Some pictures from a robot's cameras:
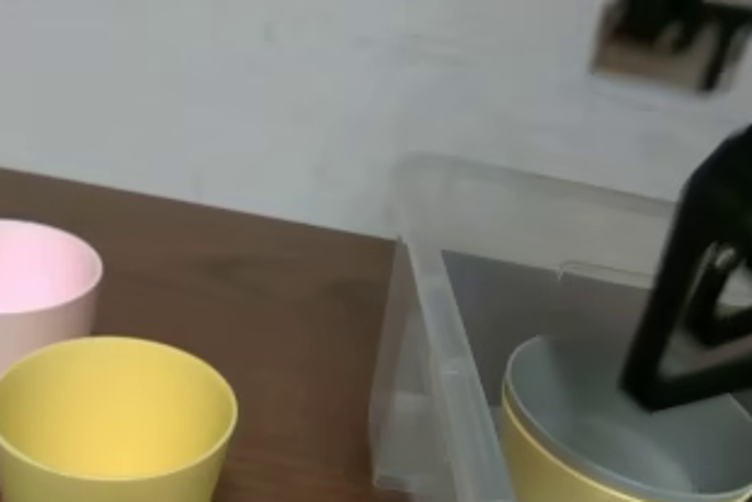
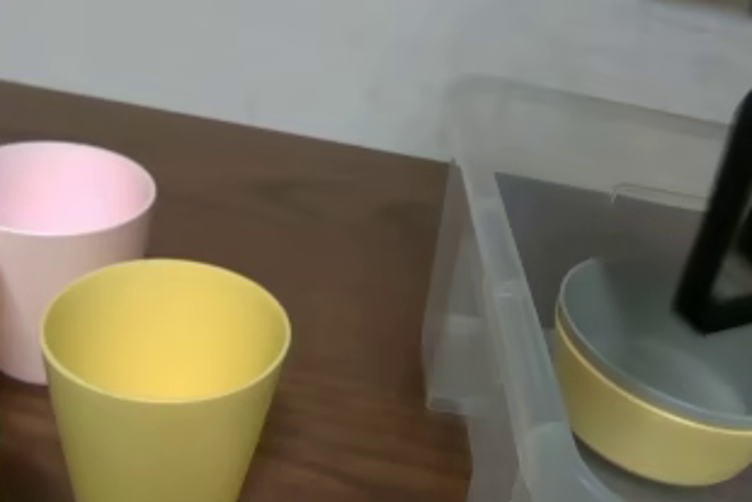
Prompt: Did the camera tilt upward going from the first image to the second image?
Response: no

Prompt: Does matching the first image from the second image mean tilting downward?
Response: no

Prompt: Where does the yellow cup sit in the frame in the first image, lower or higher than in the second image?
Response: lower

